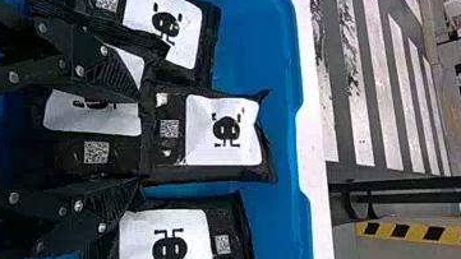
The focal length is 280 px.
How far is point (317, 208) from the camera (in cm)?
36.4
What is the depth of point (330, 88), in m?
2.067
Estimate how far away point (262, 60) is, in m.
0.285
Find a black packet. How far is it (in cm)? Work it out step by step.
Location: (206, 142)
Edges: (208, 91), (208, 180)
Size in the image = 180 - 91 = 89 px
Real size ≈ 7.1 cm
Depth = focal length * real size / size in the image = 280 * 7.1 / 89 = 22.3 cm
